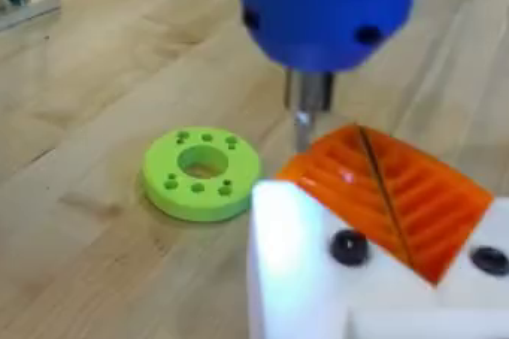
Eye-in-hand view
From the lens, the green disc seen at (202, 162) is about 16.6 in away.
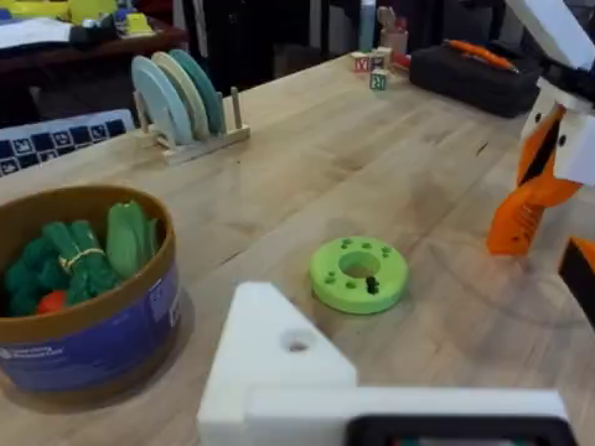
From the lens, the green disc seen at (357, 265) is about 16.8 in away.
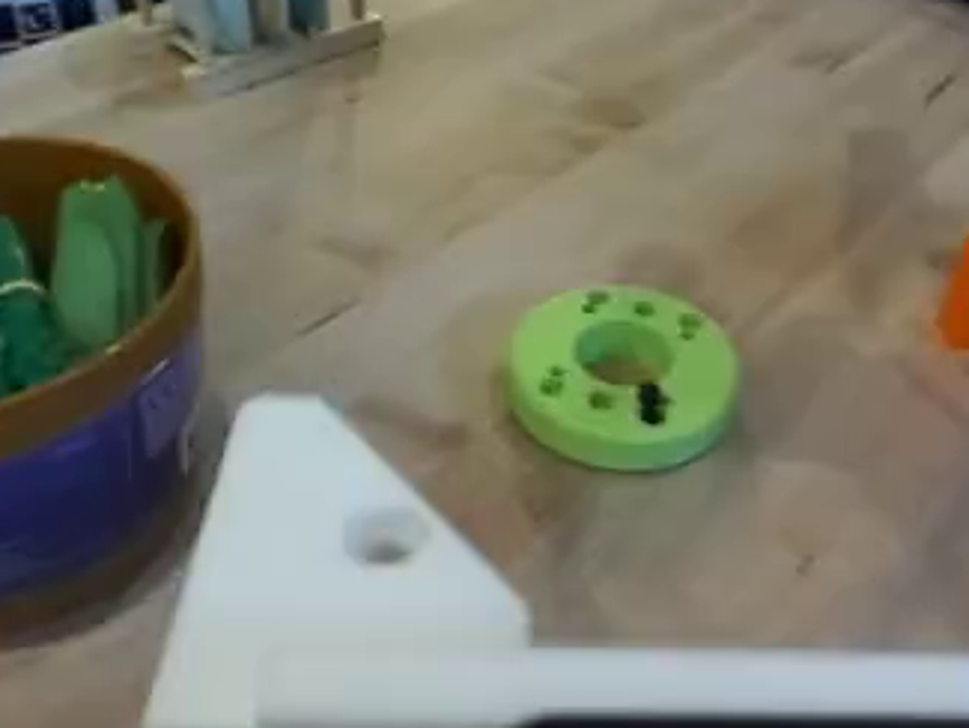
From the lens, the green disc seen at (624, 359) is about 16.9 in away.
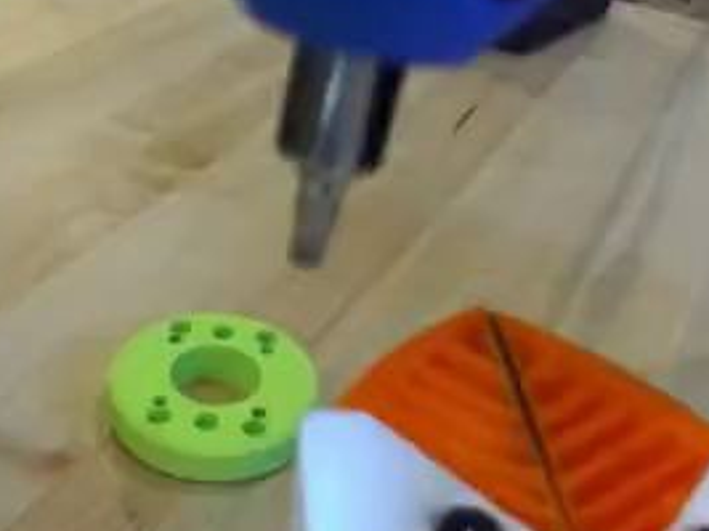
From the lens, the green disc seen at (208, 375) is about 16.6 in away.
